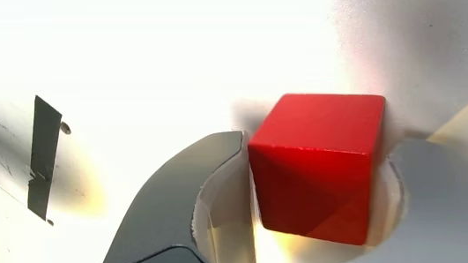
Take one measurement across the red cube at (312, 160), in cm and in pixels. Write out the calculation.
True size ≈ 5.4 cm
Edges: (302, 235), (322, 94)
Size in the image = √((322 − 302)² + (235 − 94)²) = 142 px
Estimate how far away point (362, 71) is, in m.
0.126
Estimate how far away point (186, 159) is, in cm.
10.3
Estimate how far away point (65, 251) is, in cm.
33.9
